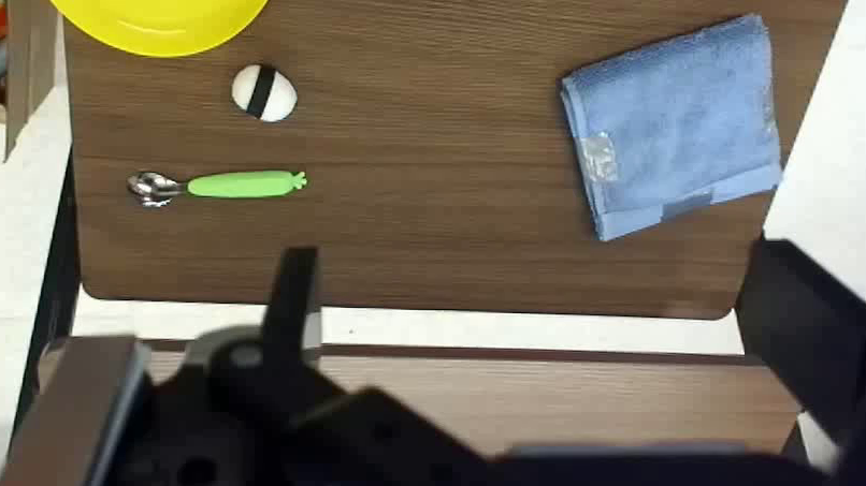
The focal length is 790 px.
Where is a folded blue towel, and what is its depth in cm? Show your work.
Pixel: (673, 124)
Edge pixels: (577, 159), (773, 99)
Size in pixels = √((773 − 577)² + (159 − 99)²) = 205 px
Actual size ≈ 17.1 cm
Depth = focal length × actual size ÷ size in pixels = 790 × 17.1 ÷ 205 = 65.9 cm
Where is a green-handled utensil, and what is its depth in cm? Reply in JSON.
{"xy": [245, 183], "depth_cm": 66.1}
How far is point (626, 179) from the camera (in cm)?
67.0
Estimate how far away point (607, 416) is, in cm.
70.6
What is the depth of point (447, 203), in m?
0.693
